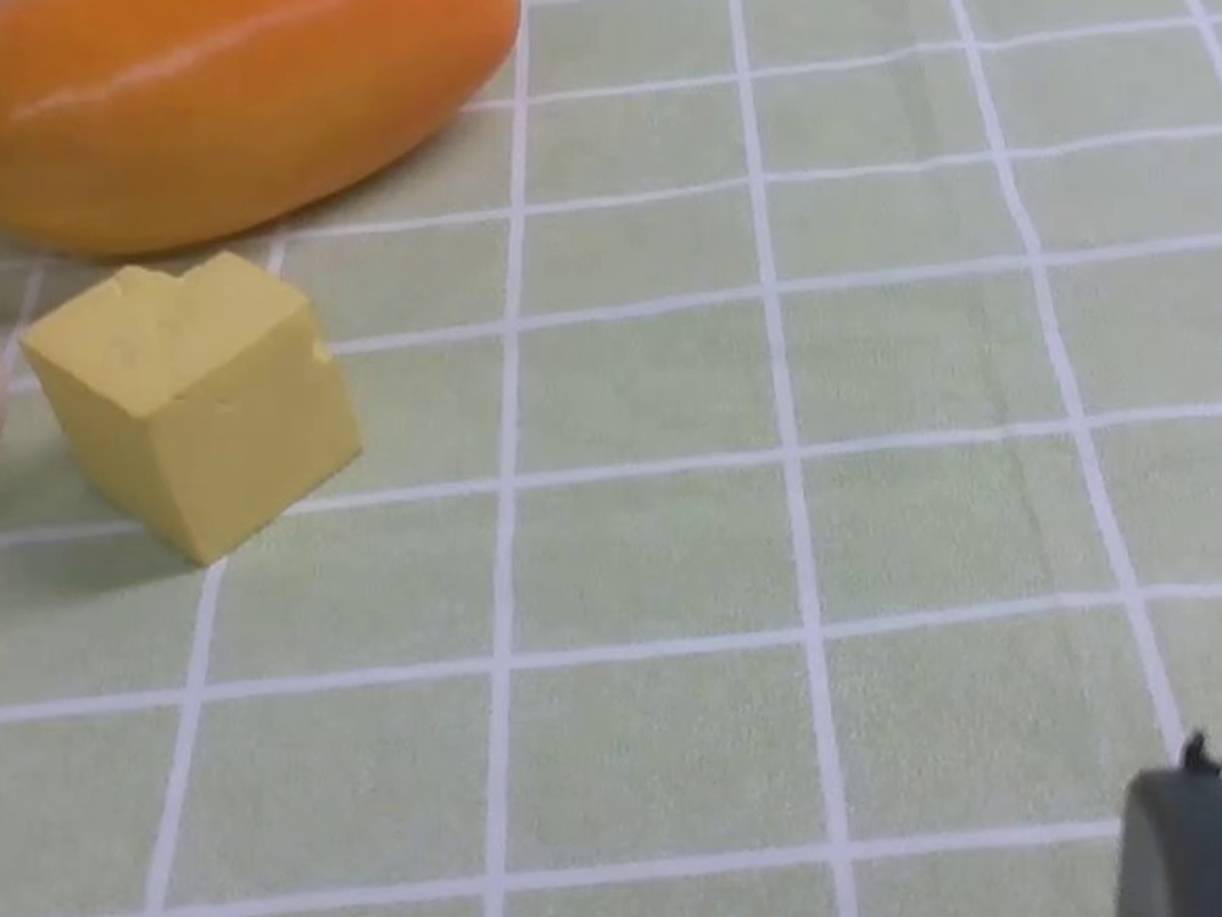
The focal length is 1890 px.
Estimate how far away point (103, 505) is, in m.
0.324
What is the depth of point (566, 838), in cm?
26.4
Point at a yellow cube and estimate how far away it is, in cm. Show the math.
Position in the image: (187, 371)
Endpoints: (124, 268), (273, 515)
Apparent size = √((273 - 124)² + (515 - 268)²) = 288 px
True size ≈ 4.7 cm
Distance from the camera = focal length × true size / apparent size = 1890 × 4.7 / 288 = 30.8 cm
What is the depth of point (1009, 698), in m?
0.272
